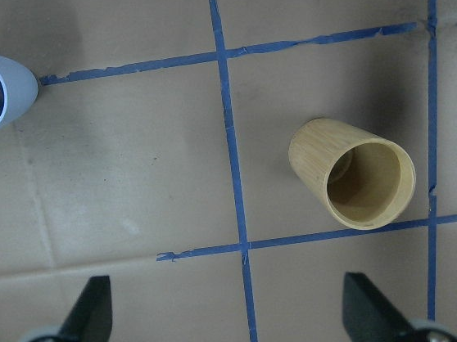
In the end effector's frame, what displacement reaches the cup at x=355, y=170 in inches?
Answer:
right 6.5, up 0.2 and forward 10.5
